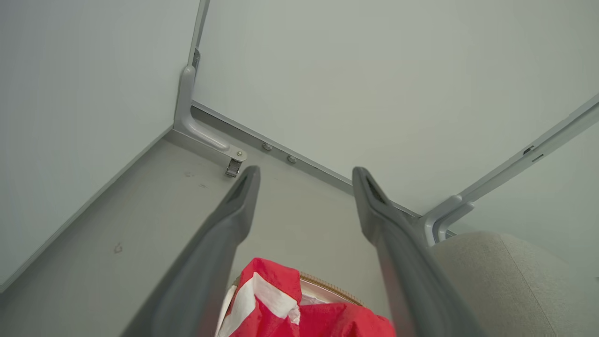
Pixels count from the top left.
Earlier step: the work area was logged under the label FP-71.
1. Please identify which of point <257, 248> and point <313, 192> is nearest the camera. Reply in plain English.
It's point <257, 248>.
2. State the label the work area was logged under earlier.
The work area was logged under the label FP-71.
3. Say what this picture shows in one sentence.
Two dark gripper fingers reach over a grey surface towards a round-rimmed container holding crumpled red and white material, with pale panels around it.
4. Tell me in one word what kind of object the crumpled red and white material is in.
Container
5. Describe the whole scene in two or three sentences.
Two dark gripper fingers extend up from the bottom of the view over a plain grey surface. Between them is crumpled red and white material in a container with a curved rim, and a rounded beige object sits at the lower right. Pale panels with metal edging and brackets enclose the area.
